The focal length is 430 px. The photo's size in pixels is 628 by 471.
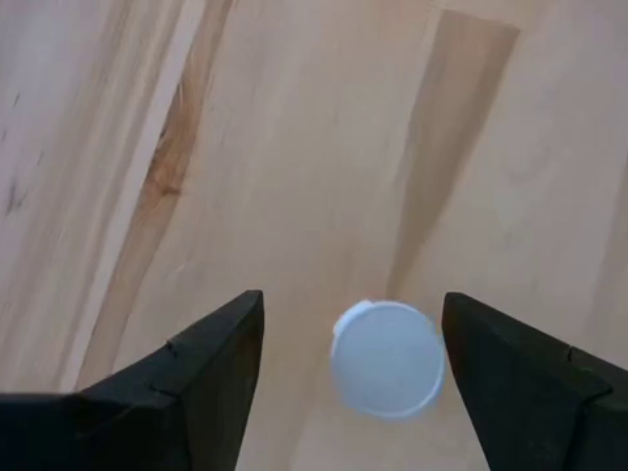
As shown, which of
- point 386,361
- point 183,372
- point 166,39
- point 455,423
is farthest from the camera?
point 166,39

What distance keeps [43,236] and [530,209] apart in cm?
19.4

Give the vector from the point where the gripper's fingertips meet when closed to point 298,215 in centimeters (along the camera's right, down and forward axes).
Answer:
(-1.8, -2.8, 5.8)

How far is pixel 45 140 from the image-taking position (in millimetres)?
177

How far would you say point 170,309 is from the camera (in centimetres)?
16.7

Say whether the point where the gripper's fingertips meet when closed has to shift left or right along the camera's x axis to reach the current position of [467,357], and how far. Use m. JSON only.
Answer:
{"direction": "right", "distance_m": 0.021}

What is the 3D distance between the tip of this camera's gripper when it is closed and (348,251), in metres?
0.06

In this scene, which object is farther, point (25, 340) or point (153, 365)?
point (25, 340)

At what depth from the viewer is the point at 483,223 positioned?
0.533 ft

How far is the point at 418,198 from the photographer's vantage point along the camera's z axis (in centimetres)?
16.5

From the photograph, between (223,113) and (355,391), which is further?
(223,113)

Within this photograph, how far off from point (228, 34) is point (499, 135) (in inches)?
4.62

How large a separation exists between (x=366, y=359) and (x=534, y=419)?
1.40 inches

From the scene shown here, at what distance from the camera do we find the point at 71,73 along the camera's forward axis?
179 mm

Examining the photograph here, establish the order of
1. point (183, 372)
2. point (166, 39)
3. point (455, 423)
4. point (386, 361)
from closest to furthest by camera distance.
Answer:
point (183, 372), point (386, 361), point (455, 423), point (166, 39)

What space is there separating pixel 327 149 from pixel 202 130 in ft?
0.17

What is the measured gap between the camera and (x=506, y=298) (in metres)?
0.16

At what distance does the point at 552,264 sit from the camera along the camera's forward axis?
0.16m

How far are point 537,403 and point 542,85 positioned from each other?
0.14 m

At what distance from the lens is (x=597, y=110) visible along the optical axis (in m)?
0.16

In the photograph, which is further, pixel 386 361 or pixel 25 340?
pixel 25 340

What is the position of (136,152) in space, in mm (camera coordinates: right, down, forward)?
(-72, -34, 174)

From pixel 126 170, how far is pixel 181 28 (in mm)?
64

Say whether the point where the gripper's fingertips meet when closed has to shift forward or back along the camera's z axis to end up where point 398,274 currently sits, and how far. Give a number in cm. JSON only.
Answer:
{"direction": "forward", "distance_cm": 5.4}

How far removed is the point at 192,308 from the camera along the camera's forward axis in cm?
16.7

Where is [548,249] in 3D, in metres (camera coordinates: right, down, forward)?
(0.090, 0.005, 0.160)

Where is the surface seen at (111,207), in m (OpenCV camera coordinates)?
(-0.082, -0.011, 0.173)
